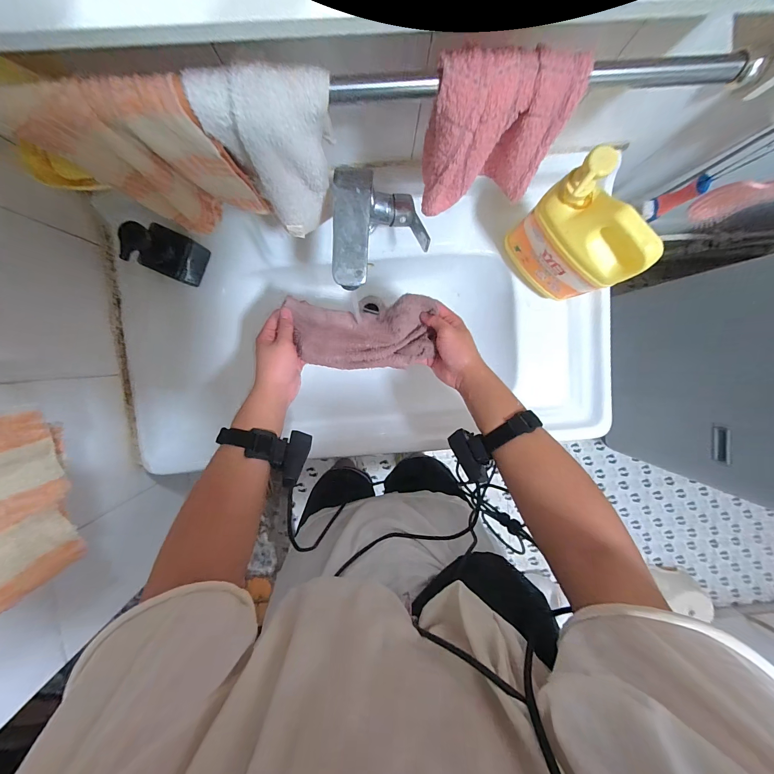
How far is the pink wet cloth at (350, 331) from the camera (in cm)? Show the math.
Edge pixels: (282, 306), (436, 301)
Real size ≈ 22.9 cm
Size in the image = sqrt((436 - 282)^2 + (306 - 301)^2) = 154 px
Focal length ≈ 330 px
Distance = focal length * real size / size in the image = 330 * 22.9 / 154 = 49.1 cm
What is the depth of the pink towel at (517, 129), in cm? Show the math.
Edge pixels: (434, 99), (583, 98)
Real size ≈ 14.2 cm
Size in the image = sqrt((583 - 434)^2 + (99 - 98)^2) = 149 px
Distance = focal length * real size / size in the image = 330 * 14.2 / 149 = 31.4 cm
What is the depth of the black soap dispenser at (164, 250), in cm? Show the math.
Edge pixels: (117, 233), (207, 267)
Real size ≈ 14.6 cm
Size in the image = sqrt((207 - 117)^2 + (267 - 233)^2) = 96 px
Distance = focal length * real size / size in the image = 330 * 14.6 / 96 = 50.2 cm
